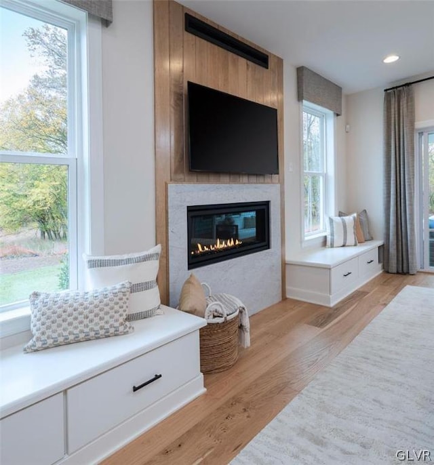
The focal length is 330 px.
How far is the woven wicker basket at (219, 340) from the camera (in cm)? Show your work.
Opposite edges: (238, 313), (204, 374)
True size ≈ 45.2 cm
Apparent size = √((238 − 204)² + (374 − 313)²) = 70 px
Distance from the camera = focal length × true size / apparent size = 330 × 45.2 / 70 = 213.1 cm
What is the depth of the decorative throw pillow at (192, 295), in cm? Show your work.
Opposite edges: (192, 273), (192, 314)
True size ≈ 27.0 cm
Apparent size = 314 − 273 = 41 px
Distance from the camera = focal length × true size / apparent size = 330 × 27.0 / 41 = 217.3 cm
